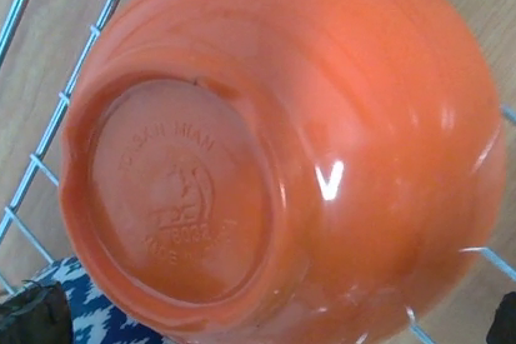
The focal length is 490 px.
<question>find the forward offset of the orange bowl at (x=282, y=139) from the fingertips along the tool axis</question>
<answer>0.5 cm.</answer>
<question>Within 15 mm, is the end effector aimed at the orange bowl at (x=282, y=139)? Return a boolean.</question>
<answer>False</answer>
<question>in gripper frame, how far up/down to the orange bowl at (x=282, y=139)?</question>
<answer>3.6 cm up.</answer>
